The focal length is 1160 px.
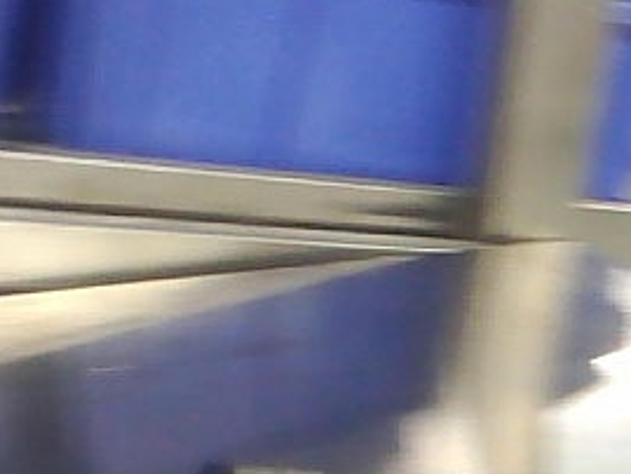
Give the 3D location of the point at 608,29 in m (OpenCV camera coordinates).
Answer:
(0.187, -0.132, 0.743)

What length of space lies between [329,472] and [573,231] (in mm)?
410

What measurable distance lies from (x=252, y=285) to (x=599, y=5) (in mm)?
286

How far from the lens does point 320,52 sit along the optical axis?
749 mm

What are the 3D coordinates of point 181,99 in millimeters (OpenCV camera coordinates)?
(-83, -86, 726)

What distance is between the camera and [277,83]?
746 mm

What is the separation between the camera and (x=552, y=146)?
0.756m

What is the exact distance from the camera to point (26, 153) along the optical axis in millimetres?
646

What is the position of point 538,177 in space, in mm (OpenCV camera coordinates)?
(146, -39, 761)

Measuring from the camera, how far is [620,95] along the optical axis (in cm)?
84.8

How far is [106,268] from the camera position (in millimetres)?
647

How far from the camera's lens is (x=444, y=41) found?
77.8 cm

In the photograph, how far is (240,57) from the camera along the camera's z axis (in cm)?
73.1

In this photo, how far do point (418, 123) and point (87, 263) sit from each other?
26.6 cm

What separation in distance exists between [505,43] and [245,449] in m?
0.381

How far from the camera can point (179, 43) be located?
0.712 m

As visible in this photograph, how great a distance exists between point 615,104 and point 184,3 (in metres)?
0.334

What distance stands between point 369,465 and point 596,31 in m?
0.392
